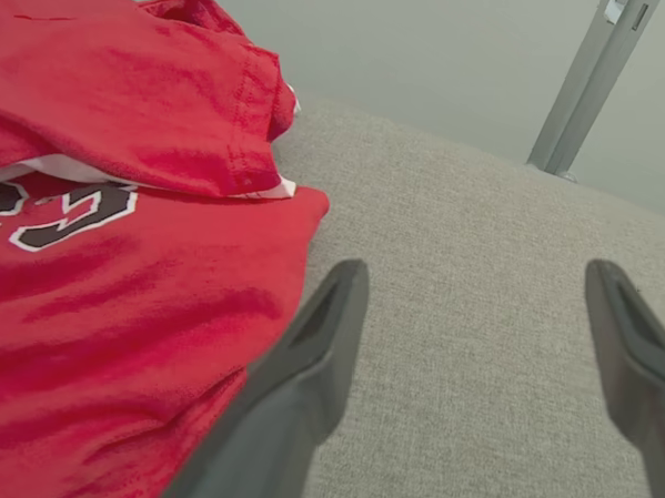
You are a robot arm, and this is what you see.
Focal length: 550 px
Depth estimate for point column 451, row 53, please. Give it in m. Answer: 0.713 meters
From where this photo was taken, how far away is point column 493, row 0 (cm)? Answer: 66.4 centimeters
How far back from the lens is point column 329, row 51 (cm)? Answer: 75.0 centimeters
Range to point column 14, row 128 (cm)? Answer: 24.0 centimeters
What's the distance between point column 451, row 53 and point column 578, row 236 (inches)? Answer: 17.1 inches
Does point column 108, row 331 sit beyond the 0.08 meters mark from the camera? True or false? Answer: True
